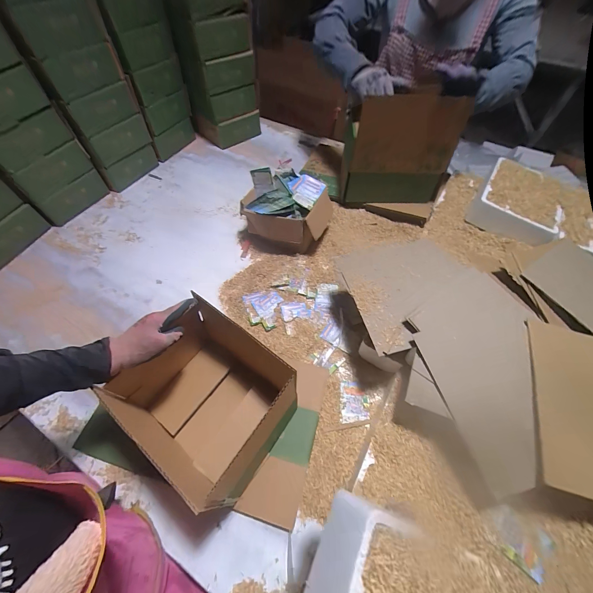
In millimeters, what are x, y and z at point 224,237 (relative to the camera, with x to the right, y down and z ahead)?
(-213, -176, 815)

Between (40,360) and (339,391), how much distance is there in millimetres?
486

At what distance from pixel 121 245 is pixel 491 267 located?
37.68 inches

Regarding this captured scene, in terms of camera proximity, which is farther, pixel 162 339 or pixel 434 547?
pixel 162 339

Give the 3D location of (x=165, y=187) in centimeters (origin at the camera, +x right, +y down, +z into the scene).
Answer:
(-45.0, -37.4, 94.7)

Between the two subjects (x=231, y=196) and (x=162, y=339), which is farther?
(x=231, y=196)

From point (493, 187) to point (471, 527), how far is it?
73.6 cm

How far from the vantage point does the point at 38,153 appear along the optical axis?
0.734 meters

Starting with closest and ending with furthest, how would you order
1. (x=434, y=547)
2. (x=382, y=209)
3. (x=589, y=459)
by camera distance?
(x=434, y=547), (x=589, y=459), (x=382, y=209)

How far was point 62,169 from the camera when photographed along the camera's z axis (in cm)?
79.2

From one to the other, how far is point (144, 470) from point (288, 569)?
0.297m

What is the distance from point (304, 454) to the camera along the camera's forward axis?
510mm

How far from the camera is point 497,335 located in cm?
44.3

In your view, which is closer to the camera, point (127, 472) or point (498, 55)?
point (127, 472)

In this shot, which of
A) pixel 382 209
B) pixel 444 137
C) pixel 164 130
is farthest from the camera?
pixel 164 130

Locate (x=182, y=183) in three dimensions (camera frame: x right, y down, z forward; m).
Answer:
(-0.397, -0.395, 0.959)

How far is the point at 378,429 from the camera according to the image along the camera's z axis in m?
0.473

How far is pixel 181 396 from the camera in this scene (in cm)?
54.3

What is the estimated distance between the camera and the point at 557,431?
0.386 m

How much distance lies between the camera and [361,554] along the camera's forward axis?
0.258 m

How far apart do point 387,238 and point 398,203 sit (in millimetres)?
105

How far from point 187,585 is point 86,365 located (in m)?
0.385

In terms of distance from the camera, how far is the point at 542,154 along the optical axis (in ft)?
6.026
